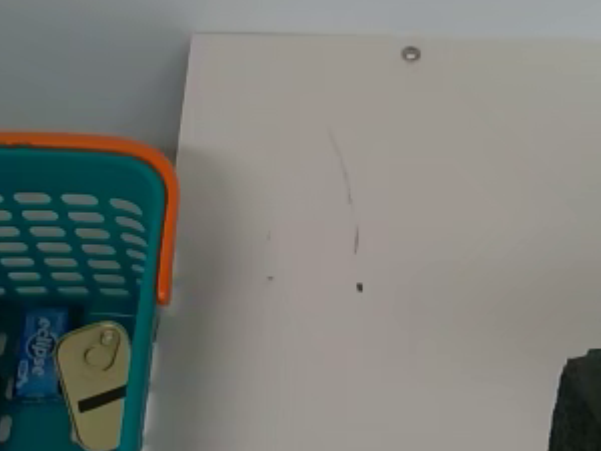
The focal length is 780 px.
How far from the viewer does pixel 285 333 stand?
1.606ft

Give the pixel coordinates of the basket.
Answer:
[139, 417]

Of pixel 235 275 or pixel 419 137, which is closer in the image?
pixel 235 275

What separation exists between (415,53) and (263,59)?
0.117 meters

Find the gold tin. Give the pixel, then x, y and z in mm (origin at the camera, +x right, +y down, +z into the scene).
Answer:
[95, 385], at (-149, 117, 565)

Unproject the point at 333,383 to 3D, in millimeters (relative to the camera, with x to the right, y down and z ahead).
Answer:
(20, 97, 470)

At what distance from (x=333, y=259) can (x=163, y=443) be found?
0.529 feet

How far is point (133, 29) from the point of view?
625 mm

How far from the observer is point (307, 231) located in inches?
20.87

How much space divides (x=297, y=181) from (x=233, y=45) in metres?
0.138

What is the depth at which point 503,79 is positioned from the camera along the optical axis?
1.963ft

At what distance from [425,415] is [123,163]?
243mm

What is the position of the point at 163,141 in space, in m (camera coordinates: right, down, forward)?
(-0.125, -0.075, 0.732)

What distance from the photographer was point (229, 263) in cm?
51.8

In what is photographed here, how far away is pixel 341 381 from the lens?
471 millimetres

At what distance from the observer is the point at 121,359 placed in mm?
576

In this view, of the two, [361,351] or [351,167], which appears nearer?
[361,351]

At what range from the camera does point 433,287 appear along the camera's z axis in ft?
1.655

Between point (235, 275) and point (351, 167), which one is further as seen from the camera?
point (351, 167)
